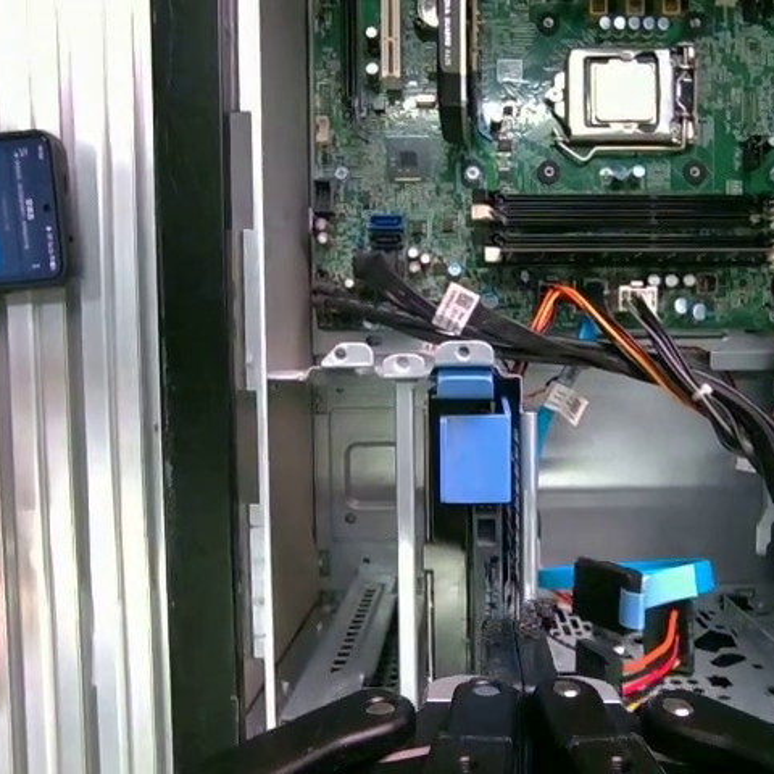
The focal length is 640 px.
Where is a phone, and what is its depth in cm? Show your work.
Pixel: (8, 208)
Opposite edges: (15, 131), (15, 289)
Size in the image = 289 - 131 = 158 px
Real size ≈ 8.0 cm
Distance = focal length × real size / size in the image = 640 × 8.0 / 158 = 32.4 cm
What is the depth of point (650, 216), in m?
0.32
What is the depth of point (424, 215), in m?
0.32
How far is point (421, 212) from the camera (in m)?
0.32
